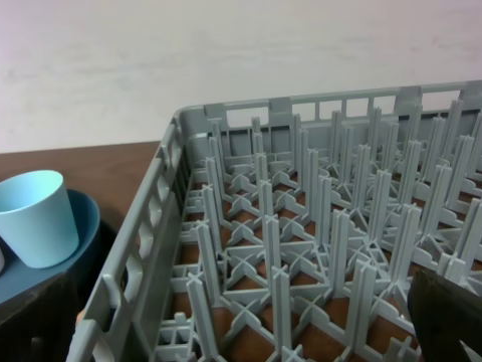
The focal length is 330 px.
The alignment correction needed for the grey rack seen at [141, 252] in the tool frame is 83mm to the left and 92mm down.
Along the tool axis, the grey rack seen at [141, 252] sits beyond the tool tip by 142mm.
